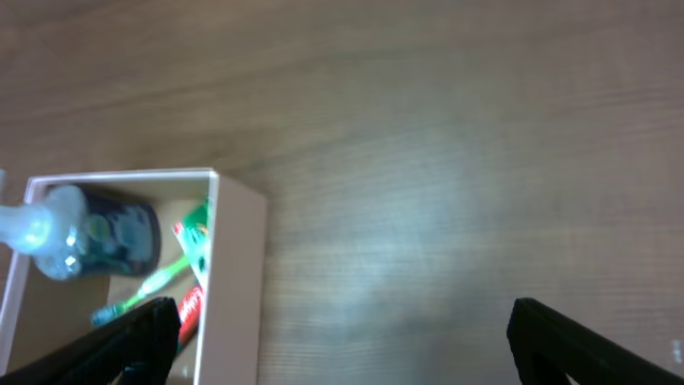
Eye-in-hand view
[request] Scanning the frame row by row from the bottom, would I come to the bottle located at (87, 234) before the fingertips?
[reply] no
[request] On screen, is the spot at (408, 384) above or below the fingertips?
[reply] below
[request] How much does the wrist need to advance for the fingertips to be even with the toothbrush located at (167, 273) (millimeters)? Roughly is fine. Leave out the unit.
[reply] 209
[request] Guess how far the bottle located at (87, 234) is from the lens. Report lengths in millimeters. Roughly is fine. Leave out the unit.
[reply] 294
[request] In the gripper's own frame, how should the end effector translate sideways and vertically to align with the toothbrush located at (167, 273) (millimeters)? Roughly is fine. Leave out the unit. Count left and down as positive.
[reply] (175, 149)
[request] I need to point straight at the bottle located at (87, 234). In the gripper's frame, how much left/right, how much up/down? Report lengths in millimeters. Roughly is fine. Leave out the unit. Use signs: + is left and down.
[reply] (216, 85)
